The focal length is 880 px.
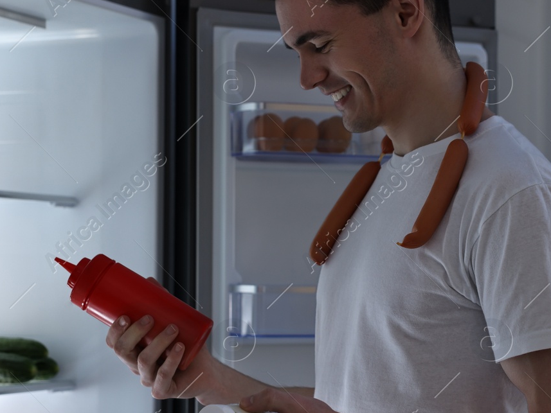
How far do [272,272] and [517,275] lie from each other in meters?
1.26

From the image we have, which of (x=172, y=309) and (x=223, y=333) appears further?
(x=223, y=333)

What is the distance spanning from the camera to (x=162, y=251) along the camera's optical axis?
2.13 m

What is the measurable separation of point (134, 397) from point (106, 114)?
675 mm

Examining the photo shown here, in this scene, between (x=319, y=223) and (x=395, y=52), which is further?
(x=319, y=223)

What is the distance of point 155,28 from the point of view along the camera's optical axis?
2.12 meters

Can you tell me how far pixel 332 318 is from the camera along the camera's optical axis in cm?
129

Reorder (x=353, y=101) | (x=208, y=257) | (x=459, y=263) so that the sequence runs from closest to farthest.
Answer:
(x=459, y=263), (x=353, y=101), (x=208, y=257)

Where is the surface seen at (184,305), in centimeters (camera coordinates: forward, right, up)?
(124, -13, -14)

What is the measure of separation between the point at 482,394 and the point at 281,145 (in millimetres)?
1126

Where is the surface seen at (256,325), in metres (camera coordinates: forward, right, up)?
(2.13, -0.04, -0.29)

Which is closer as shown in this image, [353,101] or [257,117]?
[353,101]

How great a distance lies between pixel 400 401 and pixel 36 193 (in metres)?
1.31

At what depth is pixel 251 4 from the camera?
2.11m

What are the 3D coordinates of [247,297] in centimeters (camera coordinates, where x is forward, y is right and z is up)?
(213, -6, -22)

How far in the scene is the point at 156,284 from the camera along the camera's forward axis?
4.13 feet

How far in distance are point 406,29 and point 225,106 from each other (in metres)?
0.89

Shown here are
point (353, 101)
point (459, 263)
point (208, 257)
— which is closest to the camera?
point (459, 263)

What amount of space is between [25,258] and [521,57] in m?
1.82

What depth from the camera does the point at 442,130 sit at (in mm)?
1268

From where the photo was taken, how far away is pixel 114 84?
2.17 m

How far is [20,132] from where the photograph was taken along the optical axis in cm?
218

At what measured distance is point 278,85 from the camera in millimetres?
2252
